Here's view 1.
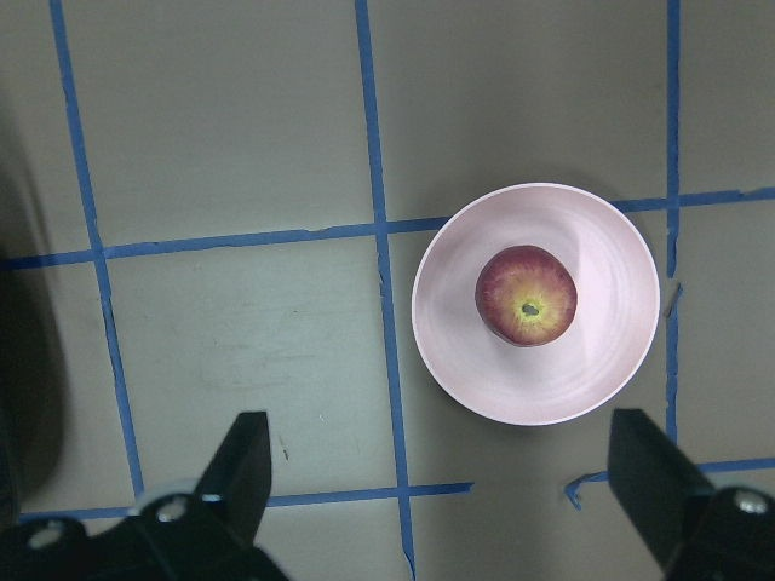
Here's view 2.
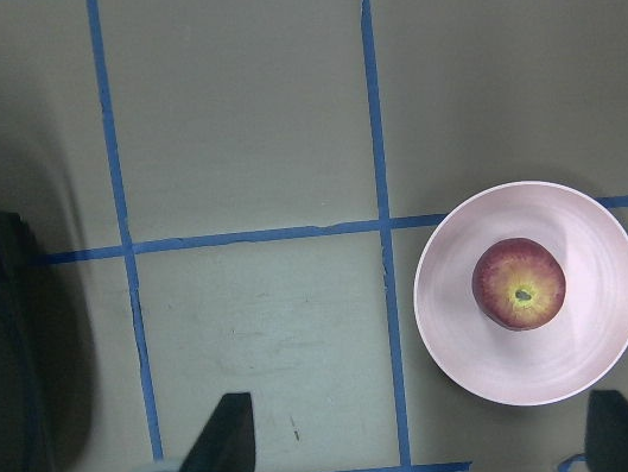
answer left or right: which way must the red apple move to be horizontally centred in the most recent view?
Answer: left
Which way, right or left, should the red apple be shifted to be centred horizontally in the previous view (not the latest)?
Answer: left
